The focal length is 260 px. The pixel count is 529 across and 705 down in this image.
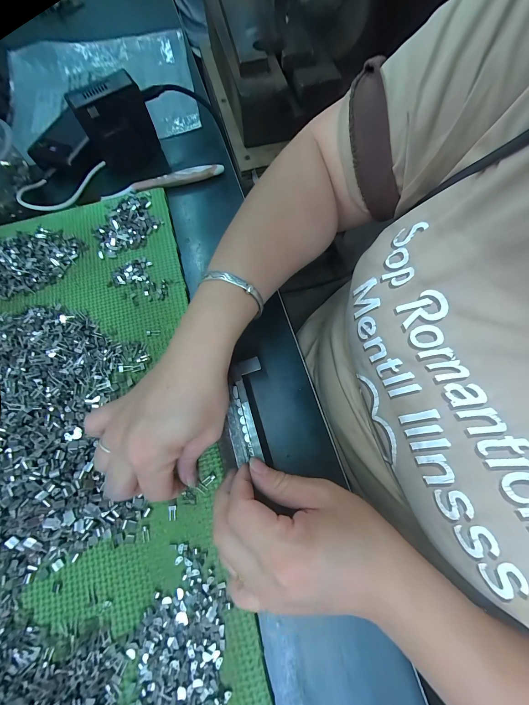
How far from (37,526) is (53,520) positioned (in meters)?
0.011

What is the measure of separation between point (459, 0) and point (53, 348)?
1.241 feet

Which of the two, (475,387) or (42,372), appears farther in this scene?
(42,372)

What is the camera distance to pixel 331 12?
335 mm

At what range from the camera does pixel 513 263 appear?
0.134 metres

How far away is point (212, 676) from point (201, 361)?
20.9 centimetres

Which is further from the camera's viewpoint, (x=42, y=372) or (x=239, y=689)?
(x=42, y=372)

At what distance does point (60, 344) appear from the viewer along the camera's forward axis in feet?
0.803

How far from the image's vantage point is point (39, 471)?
0.651 ft

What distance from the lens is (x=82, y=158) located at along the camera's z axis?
1.082 ft

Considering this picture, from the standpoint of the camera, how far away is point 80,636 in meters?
0.185

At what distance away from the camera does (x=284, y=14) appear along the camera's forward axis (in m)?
0.317

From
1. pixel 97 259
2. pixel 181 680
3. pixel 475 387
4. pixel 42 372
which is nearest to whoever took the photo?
pixel 475 387

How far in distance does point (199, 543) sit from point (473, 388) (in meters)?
0.215

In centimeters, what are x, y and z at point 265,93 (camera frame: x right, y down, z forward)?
(0.1, -31.3, 31.7)

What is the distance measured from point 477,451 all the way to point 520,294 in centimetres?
8.3

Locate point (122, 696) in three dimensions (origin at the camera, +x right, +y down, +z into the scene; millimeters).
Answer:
(-94, 228, 174)

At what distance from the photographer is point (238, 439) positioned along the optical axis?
204mm

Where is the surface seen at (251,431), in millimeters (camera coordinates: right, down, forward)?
(-10, 62, 206)

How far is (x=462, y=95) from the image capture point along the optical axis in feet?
0.487

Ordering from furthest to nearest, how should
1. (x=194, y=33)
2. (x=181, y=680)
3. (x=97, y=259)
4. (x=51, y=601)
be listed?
(x=194, y=33), (x=97, y=259), (x=51, y=601), (x=181, y=680)

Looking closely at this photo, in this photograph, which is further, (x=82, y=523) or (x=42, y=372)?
(x=42, y=372)

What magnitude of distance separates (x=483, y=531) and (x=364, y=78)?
0.977 ft
